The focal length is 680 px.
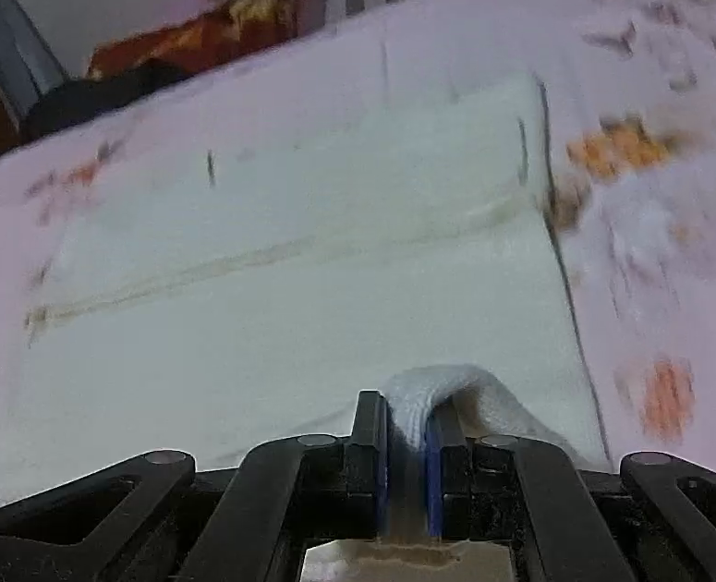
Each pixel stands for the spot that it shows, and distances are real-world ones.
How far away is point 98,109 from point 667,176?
1.239 metres

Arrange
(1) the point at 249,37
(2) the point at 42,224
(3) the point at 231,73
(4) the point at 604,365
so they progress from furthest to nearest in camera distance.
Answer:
(1) the point at 249,37
(3) the point at 231,73
(2) the point at 42,224
(4) the point at 604,365

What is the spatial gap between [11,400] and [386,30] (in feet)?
1.641

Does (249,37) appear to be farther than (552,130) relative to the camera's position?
Yes

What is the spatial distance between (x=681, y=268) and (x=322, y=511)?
0.288 metres

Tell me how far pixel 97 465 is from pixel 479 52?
0.452m

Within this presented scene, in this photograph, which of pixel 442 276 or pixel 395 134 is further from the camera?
pixel 395 134

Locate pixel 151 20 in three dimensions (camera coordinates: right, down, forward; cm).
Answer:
(-68.0, -86.3, 204.2)

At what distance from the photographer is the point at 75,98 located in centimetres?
134.6

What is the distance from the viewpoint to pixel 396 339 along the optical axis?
36.0cm

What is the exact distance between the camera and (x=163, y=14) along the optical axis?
6.674ft

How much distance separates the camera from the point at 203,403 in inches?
14.85

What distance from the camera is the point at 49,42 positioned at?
204.6cm

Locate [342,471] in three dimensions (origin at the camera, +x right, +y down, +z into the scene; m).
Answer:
(-0.003, 0.027, 0.101)

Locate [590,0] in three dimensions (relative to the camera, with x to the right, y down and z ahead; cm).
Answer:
(21.8, -27.2, 58.0)

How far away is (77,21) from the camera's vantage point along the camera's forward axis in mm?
2020

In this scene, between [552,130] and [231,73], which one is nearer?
[552,130]

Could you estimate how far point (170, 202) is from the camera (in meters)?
0.563

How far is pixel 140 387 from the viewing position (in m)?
0.405

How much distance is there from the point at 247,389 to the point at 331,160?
0.707 feet

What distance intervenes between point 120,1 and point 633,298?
212.1 cm

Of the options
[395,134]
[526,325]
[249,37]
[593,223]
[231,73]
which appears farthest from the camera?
[249,37]

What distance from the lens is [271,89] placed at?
667 mm
